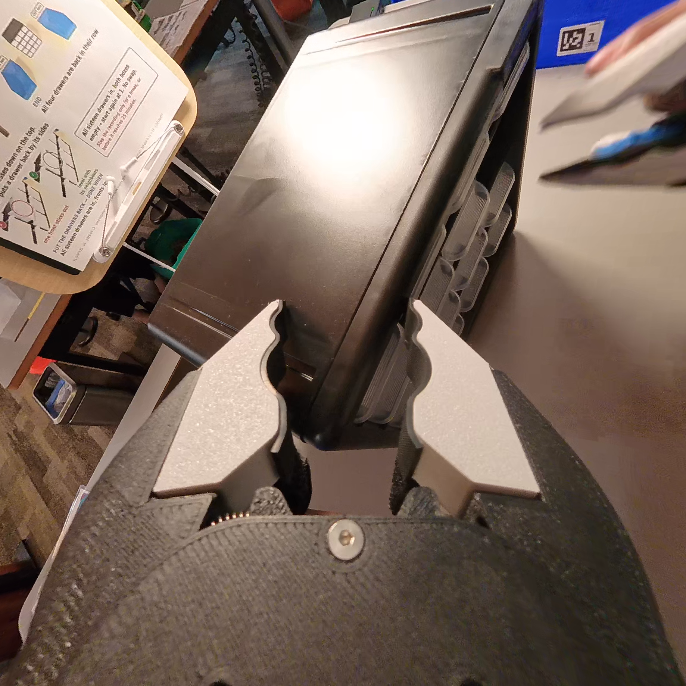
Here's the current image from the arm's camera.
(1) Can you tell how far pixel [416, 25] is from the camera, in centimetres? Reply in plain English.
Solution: From the lens, pixel [416, 25] is about 17.5 centimetres away.
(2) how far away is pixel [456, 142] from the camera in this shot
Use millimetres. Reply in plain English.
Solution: From the viewpoint of this photo, pixel [456, 142] is 141 millimetres away.
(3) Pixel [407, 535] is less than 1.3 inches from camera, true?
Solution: No.
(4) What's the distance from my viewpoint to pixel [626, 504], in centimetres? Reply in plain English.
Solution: Pixel [626, 504] sits 23.5 centimetres from the camera.
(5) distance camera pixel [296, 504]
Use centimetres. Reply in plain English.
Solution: The range from the camera to pixel [296, 504] is 32.9 centimetres.
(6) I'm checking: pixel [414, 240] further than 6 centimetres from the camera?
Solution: Yes.
